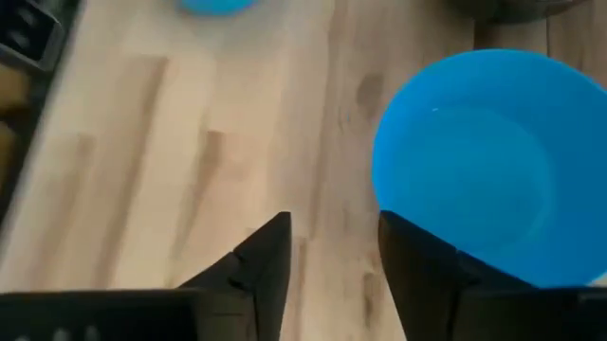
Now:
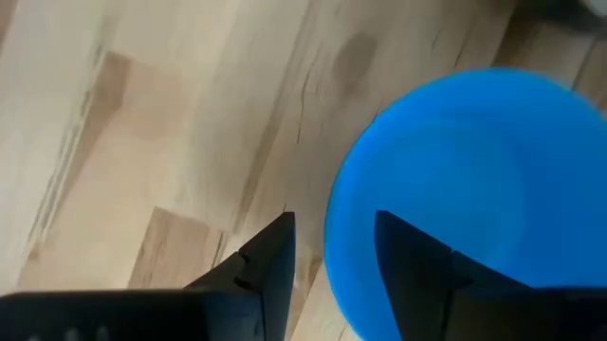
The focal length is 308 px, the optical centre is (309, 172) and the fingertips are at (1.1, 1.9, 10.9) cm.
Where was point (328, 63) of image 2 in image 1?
[352, 98]
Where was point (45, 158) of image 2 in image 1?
[171, 210]
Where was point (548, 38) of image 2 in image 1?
[509, 33]
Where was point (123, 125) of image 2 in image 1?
[222, 176]
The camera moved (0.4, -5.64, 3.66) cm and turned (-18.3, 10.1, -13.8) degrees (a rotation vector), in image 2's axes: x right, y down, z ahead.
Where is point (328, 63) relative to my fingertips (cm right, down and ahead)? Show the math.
Same point in image 1: (352, 98)
Lens distortion: small
With the camera's turn undone = (352, 98) rotated by (18.3, -10.1, 13.8) degrees = (331, -8)
Shift in y = -8 − 63 = -71 px
Pixels from centre = -8 − 172 = -180 px
Depth = (focal length × move down − pixels from centre × move ahead) / shift = (308 × (-5.64) − (-180) × 3.66) / (-71) = (-1737.12 − (-658.8)) / (-71) = -1078.32 / (-71) = 15.2 cm
Right of the camera = (x − centre x) × depth / focal length = (328 − 309) × 15.2 / 308 = 0.9 cm
Down from the camera = (y − centre y) × depth / focal length = (63 − 172) × 15.2 / 308 = -5.4 cm
From the fingertips = (right, down, depth) − fingertips = (0.9, -5.4, 15.2) − (1.1, 1.9, 10.9) = (-0.2, -7.3, 4.3) cm
Between the fingers? no
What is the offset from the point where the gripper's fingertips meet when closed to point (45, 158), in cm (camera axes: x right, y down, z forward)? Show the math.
Same point in image 1: (171, 210)
Lens distortion: small
With the camera's turn undone = (171, 210) rotated by (18.3, -10.1, 13.8) degrees = (100, 64)
Shift in y = 64 − 158 = -94 px
Pixels from centre = 64 − 172 = -108 px
Depth = (focal length × move down − pixels from centre × move ahead) / shift = (308 × (-5.64) − (-108) × 3.66) / (-94) = (-1737.12 − (-395.28)) / (-94) = -1341.84 / (-94) = 14.3 cm
Right of the camera ≈ -12.5 cm
Down from the camera ≈ -0.7 cm
From the fingertips = (right, down, depth) − fingertips = (-12.5, -0.7, 14.3) − (1.1, 1.9, 10.9) = (-13.6, -2.6, 3.4) cm
Between the fingers? no
